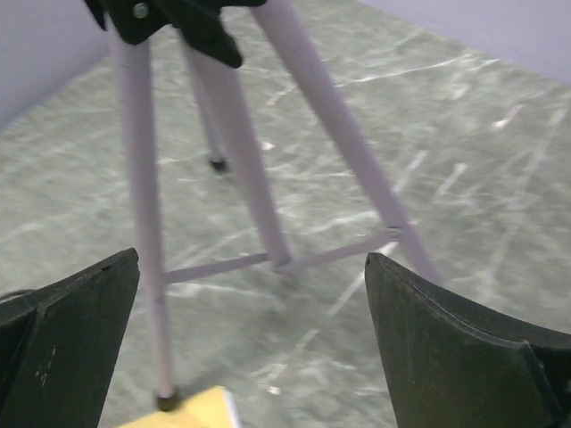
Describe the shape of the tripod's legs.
They are long, straight and slender, like poles.
Which is nearer in depth, the spot at x=517, y=331 or the tripod legs at x=147, y=178?
The spot at x=517, y=331.
Distance of the spot at x=360, y=237 relative to the tripod legs at x=147, y=178 in mm?
260 mm.
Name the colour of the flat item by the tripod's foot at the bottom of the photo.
Yellow, with a white edge
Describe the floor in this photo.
The floor is grey with lighter, marble-like streaks.
